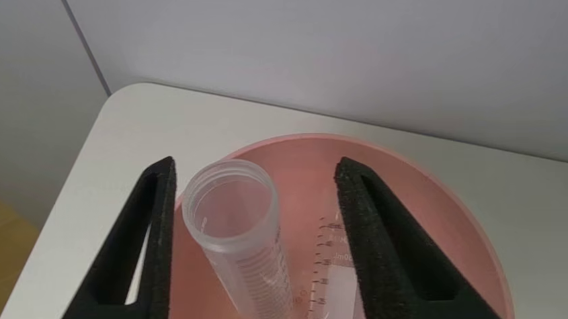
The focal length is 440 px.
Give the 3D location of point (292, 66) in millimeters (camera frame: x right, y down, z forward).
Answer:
(4, -58, 279)

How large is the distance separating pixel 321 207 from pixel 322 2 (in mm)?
106

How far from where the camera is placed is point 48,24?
10.95 inches

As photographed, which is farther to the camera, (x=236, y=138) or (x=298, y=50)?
(x=236, y=138)

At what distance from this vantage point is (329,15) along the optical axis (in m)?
0.239

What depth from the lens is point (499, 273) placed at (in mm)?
186

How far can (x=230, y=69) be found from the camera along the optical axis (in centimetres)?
29.3

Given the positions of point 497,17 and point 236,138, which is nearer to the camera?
point 497,17

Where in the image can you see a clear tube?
(238, 248)

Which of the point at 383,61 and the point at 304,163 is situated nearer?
the point at 304,163

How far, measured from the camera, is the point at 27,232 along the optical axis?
1.056 meters

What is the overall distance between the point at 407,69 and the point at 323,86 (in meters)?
0.052

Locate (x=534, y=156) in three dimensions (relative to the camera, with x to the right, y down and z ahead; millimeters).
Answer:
(163, -1, 310)

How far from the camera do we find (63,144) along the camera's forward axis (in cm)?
44.6

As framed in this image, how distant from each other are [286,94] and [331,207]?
10.1 centimetres

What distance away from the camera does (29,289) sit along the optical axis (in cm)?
25.2

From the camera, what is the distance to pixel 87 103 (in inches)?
14.19

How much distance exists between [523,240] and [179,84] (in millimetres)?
247
